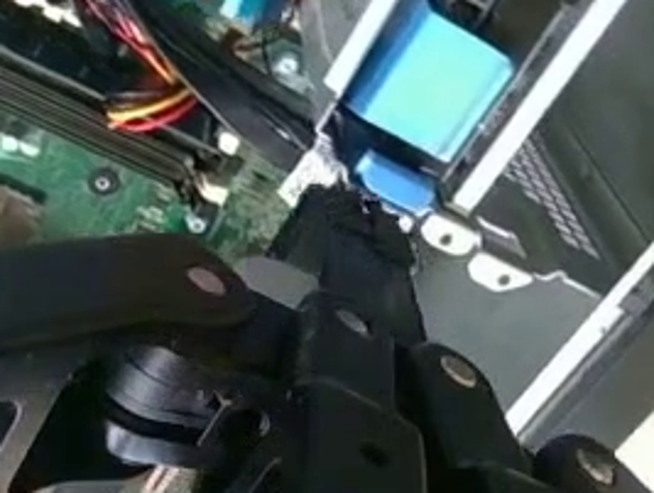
* **range to the spot at pixel (109, 60) (centimeters):** 31.7
* **straight-line distance the spot at pixel (591, 109) to the spot at pixel (620, 116) (centimeters):** 1.9
* **depth of the spot at pixel (591, 109) (centimeters):** 31.9
